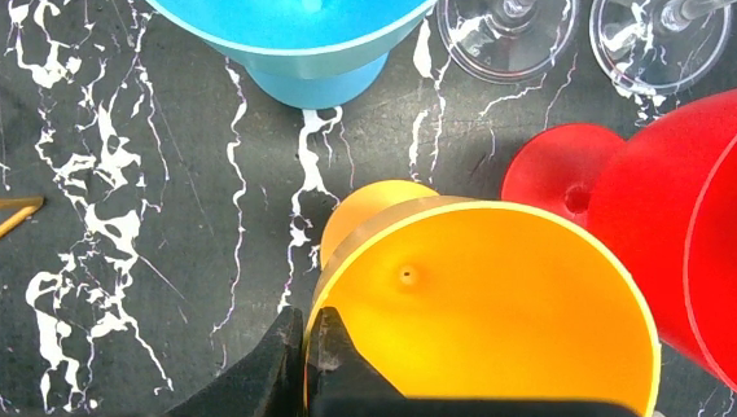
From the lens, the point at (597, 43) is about 0.286m away.
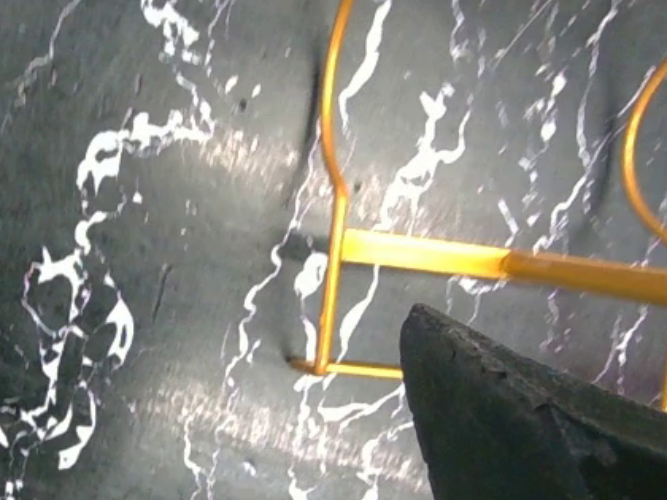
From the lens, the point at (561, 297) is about 0.349m away.
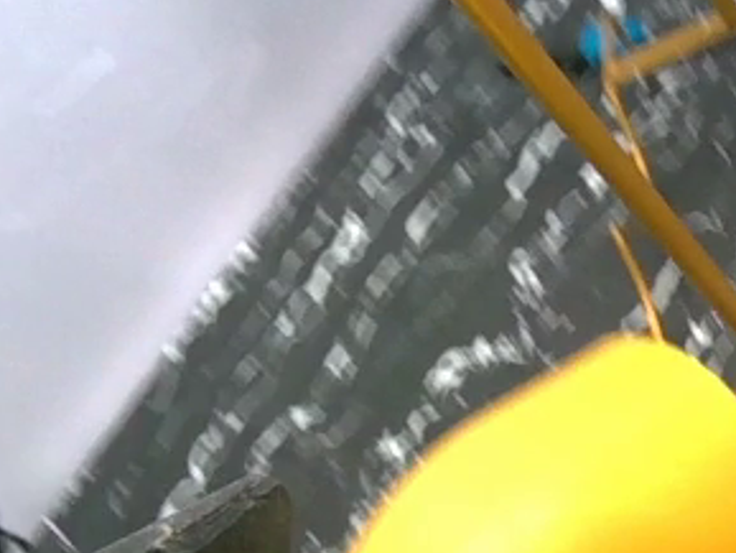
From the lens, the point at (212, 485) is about 0.693m away.
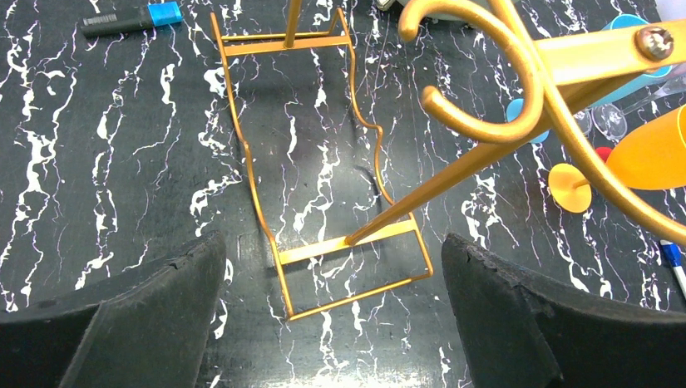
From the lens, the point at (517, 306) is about 0.086m away.
